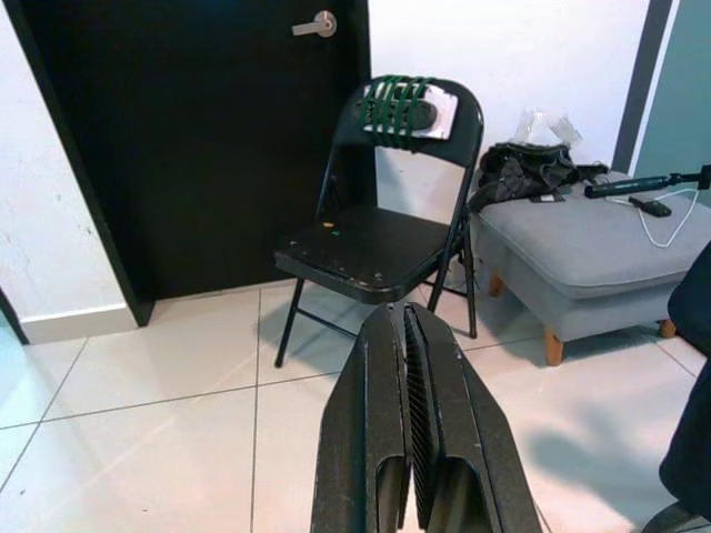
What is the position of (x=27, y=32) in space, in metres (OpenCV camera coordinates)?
(-0.748, -0.503, 1.008)

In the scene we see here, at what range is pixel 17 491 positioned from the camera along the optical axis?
3.093 feet

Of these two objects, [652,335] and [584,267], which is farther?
[652,335]

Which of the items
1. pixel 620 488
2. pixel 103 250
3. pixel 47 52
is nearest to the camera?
pixel 620 488

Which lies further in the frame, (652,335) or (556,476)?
(652,335)

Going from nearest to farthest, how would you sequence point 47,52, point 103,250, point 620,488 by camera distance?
point 620,488 < point 47,52 < point 103,250

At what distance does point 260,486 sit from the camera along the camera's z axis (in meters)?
0.922

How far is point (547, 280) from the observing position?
1.004 metres

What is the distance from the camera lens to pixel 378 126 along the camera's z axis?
105.2 centimetres

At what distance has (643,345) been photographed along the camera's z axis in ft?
3.882

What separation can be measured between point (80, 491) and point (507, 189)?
123.3 cm

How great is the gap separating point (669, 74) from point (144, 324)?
68.22 inches

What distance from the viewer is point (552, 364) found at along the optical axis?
1.135 metres

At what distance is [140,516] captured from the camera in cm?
88.4

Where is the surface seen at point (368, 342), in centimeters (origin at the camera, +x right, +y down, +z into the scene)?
(0.2, 1.7, 8.8)

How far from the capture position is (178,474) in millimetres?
954

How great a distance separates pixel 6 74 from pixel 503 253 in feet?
4.201

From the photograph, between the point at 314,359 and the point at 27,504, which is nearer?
the point at 27,504

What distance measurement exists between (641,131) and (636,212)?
420 mm

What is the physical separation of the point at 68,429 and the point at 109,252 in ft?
1.541

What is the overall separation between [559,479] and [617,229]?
571 mm

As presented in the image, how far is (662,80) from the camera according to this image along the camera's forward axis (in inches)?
51.23

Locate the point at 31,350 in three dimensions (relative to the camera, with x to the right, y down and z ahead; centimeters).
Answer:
(-97.1, 28.2, 131.5)
